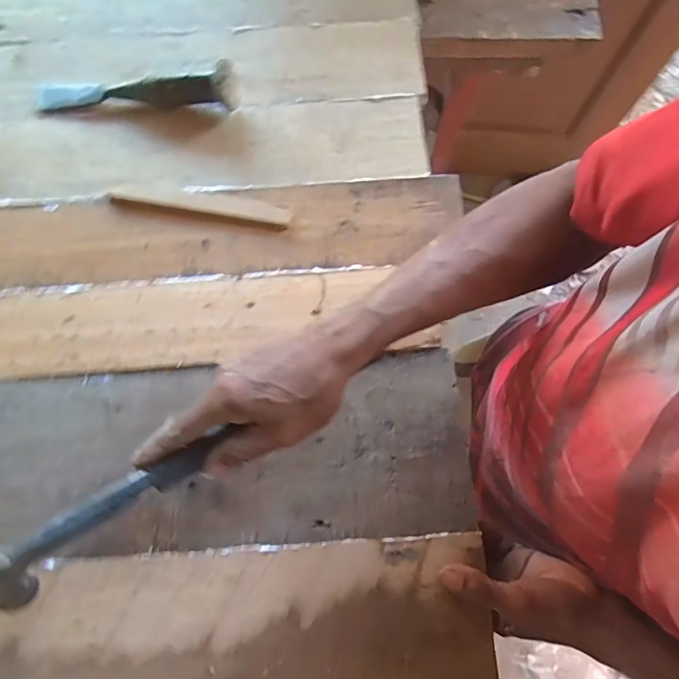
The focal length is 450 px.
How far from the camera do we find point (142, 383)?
45.4 cm

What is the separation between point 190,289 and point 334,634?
36.1 cm

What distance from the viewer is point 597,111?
1254 millimetres

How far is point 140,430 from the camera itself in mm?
442

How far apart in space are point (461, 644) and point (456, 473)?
14.5 centimetres

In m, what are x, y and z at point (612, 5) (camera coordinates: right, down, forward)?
(0.599, -0.732, 0.981)

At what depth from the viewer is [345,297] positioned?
47.2 centimetres

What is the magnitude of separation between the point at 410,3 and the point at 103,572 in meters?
0.742

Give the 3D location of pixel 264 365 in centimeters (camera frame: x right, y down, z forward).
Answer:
(-5.1, 1.8, 30.7)

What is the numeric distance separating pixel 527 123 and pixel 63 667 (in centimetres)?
152.9

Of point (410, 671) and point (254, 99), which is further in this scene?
point (254, 99)

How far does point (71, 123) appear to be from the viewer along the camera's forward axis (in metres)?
0.527

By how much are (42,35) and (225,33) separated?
229mm

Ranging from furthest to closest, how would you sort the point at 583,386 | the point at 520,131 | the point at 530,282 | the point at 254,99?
the point at 520,131
the point at 254,99
the point at 530,282
the point at 583,386

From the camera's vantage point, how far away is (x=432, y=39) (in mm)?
645

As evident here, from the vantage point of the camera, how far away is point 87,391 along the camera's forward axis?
0.456 meters

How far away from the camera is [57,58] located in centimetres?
55.0

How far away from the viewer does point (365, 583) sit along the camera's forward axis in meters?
0.409

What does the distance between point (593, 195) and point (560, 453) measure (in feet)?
0.571

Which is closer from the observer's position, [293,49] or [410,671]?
[410,671]

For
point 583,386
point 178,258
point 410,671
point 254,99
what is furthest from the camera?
point 254,99

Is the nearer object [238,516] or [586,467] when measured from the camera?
[586,467]

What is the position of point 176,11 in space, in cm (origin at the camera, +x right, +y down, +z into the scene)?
(-20.7, -41.5, 56.5)
